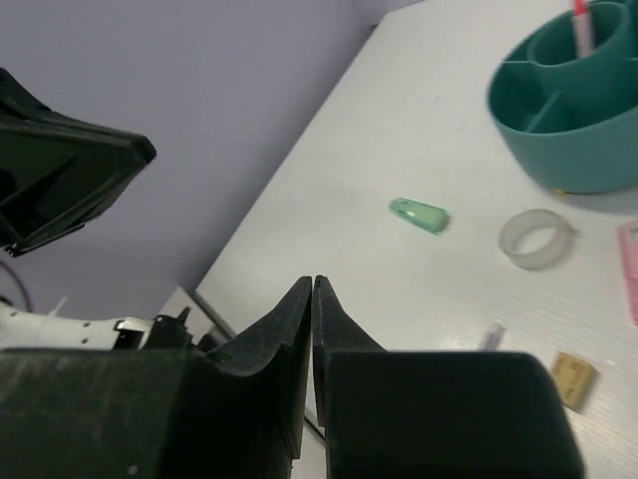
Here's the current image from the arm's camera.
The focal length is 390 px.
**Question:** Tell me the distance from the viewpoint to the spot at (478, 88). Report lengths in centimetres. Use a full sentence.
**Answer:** The camera is separated from the spot at (478, 88) by 51.0 centimeters.

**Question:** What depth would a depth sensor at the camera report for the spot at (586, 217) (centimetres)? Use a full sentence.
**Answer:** Along the camera's viewing axis, the spot at (586, 217) is 32.8 centimeters out.

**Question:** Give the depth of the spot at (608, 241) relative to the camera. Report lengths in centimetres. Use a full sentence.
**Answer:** The camera sees the spot at (608, 241) at a depth of 30.7 centimeters.

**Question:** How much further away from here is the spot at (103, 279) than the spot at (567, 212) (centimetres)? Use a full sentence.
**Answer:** Seen from the camera, the spot at (103, 279) lies further off than the spot at (567, 212) by about 33.8 centimeters.

